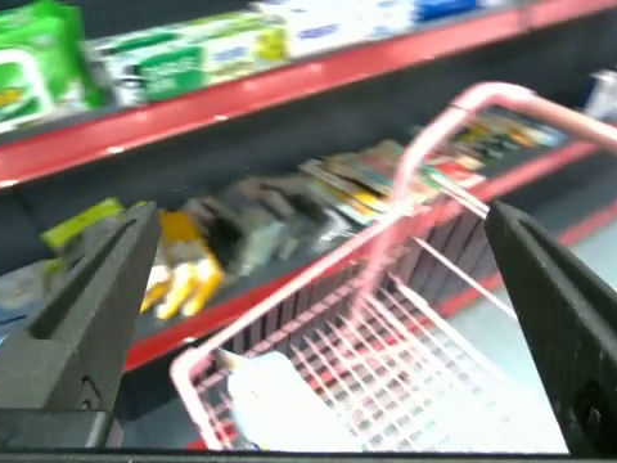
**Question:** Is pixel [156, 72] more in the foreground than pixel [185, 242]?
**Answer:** yes

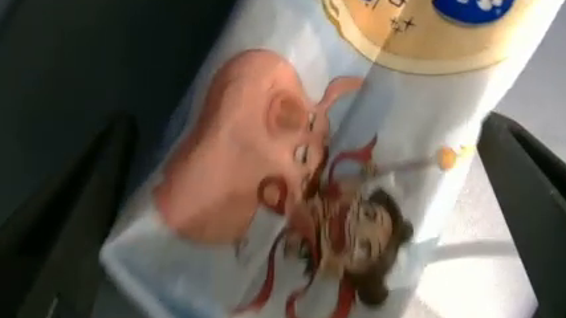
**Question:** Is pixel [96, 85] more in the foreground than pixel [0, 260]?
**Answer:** no

